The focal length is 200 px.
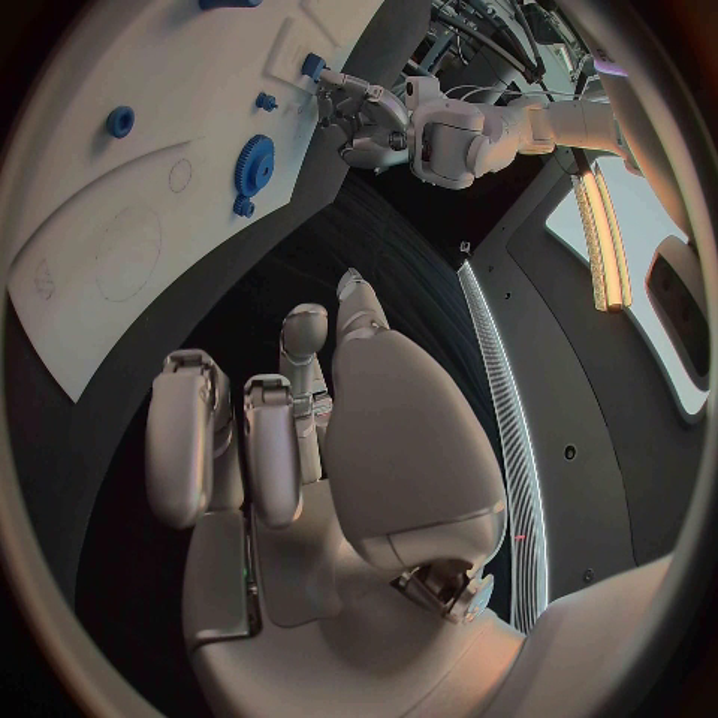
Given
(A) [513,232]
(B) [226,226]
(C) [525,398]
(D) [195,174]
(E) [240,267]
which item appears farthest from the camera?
(A) [513,232]

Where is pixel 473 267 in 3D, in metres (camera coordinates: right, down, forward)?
(1.628, -0.989, 2.333)

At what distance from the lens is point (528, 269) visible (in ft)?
4.754

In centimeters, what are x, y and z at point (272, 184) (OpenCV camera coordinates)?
(-11.8, -20.7, 24.4)

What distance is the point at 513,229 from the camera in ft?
5.971

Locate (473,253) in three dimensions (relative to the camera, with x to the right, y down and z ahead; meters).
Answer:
(1.725, -1.202, 2.435)

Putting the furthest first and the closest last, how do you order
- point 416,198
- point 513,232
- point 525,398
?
point 416,198, point 513,232, point 525,398

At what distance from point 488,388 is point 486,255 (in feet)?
5.104

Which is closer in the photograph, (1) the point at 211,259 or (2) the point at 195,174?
(2) the point at 195,174

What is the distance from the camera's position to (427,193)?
7.330 ft

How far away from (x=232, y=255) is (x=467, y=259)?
10.153 ft

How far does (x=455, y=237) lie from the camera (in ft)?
7.974

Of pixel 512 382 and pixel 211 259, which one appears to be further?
pixel 512 382

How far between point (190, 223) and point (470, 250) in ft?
10.526

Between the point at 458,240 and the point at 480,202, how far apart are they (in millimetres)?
552

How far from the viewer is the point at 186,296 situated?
0.194 m

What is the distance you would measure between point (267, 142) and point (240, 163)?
36 millimetres

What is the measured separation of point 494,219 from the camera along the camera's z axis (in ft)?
7.118

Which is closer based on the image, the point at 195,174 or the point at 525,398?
the point at 195,174

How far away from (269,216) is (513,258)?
2451 mm

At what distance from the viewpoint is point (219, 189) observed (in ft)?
0.490

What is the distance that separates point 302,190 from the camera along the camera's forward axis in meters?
0.371

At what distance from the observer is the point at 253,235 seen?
0.289 meters
